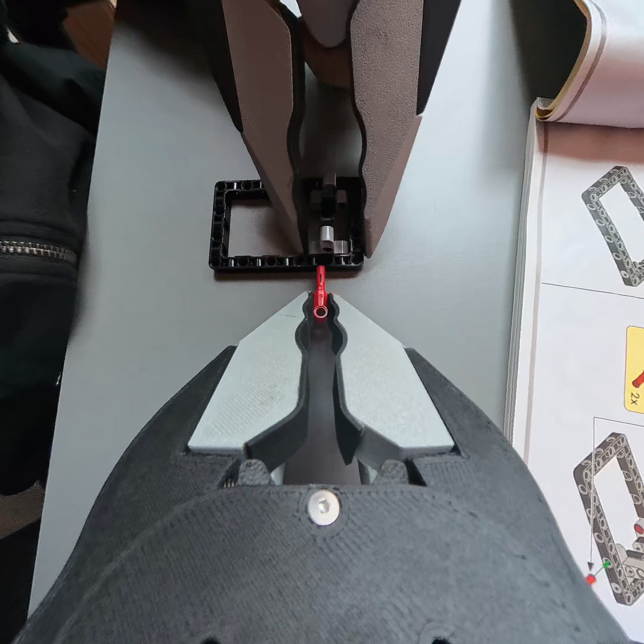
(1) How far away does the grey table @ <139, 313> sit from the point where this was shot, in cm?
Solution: Estimated at 16.0 cm.
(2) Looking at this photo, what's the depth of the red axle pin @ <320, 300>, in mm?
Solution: About 140 mm from the camera.
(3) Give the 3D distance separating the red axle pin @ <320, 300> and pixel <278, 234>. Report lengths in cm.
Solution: My estimate is 5.4 cm.
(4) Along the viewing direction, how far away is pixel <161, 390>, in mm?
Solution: I'd say 151 mm.
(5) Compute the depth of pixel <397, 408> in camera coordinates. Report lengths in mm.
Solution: About 74 mm.
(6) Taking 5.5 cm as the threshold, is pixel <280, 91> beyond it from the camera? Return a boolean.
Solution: true
